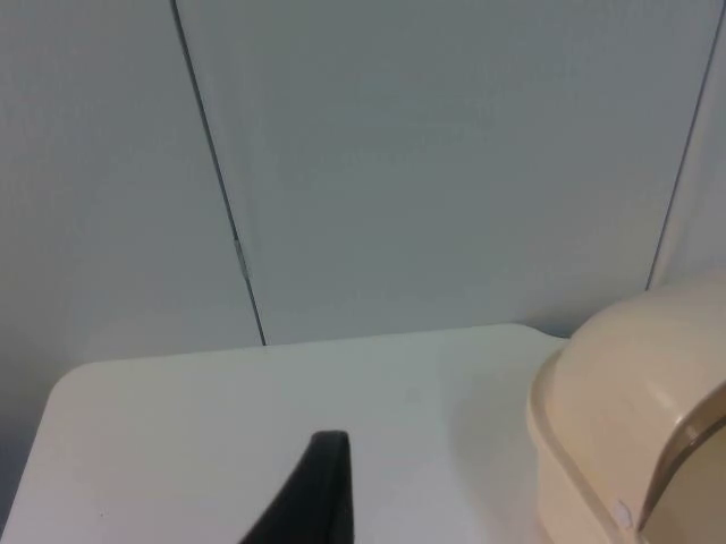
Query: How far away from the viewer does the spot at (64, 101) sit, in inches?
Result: It's 21 in away.
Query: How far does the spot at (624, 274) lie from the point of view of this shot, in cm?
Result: 70 cm or so.
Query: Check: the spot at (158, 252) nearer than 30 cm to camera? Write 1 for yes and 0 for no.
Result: 0
